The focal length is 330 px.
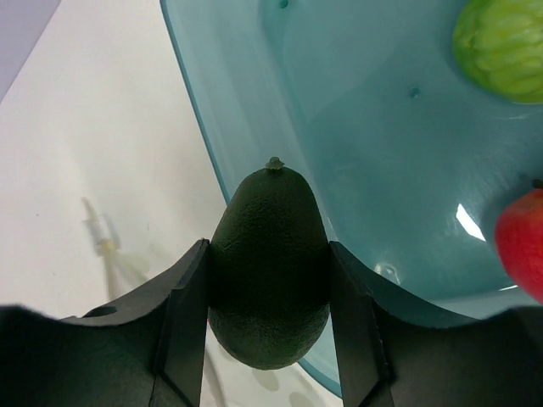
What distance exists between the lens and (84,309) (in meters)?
0.457

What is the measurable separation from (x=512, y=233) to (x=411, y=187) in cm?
8.0

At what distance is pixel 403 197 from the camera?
247 millimetres

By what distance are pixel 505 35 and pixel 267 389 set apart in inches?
13.10

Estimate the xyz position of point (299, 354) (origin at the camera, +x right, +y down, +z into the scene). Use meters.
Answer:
(0.009, 0.055, 0.124)

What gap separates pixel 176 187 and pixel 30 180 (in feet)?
0.951

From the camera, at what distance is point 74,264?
1.502 ft

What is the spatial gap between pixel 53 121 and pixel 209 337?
35.7 cm

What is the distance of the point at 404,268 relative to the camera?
0.829 feet

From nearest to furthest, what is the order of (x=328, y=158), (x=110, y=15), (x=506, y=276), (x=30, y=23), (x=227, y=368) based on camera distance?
(x=506, y=276) → (x=328, y=158) → (x=227, y=368) → (x=110, y=15) → (x=30, y=23)

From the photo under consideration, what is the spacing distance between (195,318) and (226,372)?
0.278 metres

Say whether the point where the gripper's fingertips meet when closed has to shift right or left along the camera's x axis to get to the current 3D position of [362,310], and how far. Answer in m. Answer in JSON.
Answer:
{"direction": "right", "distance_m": 0.025}

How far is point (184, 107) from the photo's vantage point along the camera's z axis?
336 mm

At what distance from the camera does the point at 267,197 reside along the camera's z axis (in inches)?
4.91

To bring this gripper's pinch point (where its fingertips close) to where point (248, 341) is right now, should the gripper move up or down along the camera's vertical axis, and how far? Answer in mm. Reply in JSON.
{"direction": "down", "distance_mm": 29}

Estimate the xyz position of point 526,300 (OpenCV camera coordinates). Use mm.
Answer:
(165, 61, 216)

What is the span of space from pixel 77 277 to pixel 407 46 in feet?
1.573

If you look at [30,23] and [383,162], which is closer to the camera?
[383,162]

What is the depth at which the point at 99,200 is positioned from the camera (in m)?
0.416

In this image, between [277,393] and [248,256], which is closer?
[248,256]

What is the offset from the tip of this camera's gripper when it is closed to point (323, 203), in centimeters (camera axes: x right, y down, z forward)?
(4.2, -2.3, 12.8)

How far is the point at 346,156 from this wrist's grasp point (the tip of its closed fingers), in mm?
142

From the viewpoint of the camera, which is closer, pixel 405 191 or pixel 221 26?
pixel 405 191

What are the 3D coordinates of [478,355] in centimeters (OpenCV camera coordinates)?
(2.8, 2.0, 4.5)

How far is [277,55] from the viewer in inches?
11.13

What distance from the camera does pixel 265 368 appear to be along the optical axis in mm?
125

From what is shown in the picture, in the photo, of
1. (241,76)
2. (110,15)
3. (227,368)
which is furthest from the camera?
(110,15)
